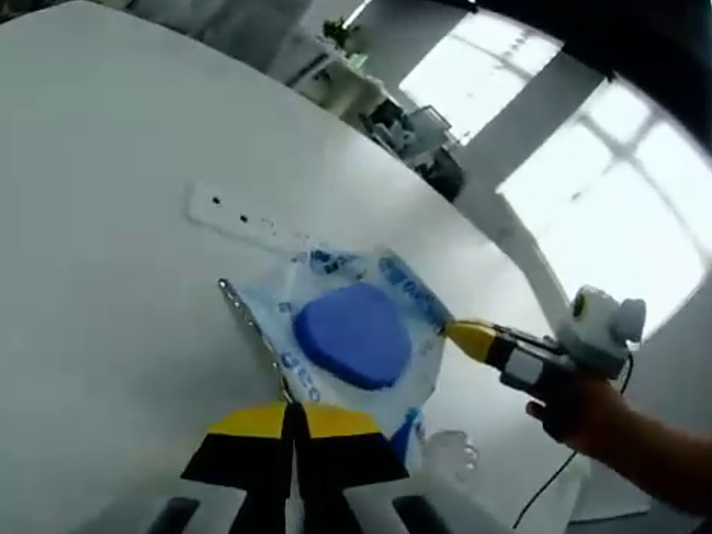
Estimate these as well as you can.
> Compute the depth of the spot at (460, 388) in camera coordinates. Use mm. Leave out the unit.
377
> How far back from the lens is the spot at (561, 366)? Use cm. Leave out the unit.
21.1
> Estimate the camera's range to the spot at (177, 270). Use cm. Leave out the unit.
21.4
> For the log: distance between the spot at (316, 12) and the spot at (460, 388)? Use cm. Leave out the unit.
560.1
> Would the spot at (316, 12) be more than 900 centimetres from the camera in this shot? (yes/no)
no
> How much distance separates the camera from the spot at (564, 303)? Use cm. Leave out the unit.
192.9
